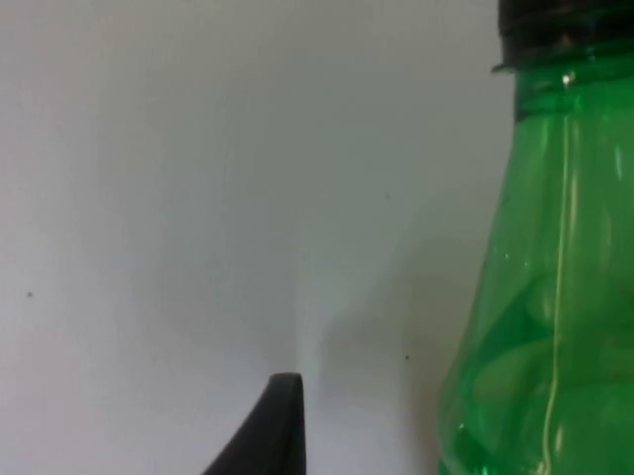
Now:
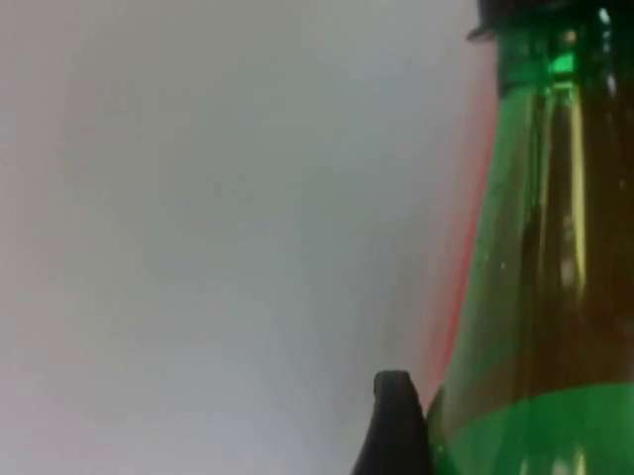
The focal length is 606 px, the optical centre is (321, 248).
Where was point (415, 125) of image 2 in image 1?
out of view
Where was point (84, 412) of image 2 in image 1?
[208, 251]
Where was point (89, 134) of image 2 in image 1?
out of view
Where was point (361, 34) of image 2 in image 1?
out of view
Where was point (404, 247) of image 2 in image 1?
out of view
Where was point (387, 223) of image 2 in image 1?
out of view
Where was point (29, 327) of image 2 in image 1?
[126, 114]
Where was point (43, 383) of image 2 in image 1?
[148, 203]
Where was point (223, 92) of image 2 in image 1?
out of view
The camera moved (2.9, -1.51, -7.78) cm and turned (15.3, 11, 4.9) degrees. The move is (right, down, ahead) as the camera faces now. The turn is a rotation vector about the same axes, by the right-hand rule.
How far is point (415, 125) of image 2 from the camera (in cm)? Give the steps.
Match in image 1: out of view, so can't triangulate
Estimated depth ≈ 21.8 cm
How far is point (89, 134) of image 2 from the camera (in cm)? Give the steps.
Match in image 1: out of view, so can't triangulate
Estimated depth ≈ 19.6 cm
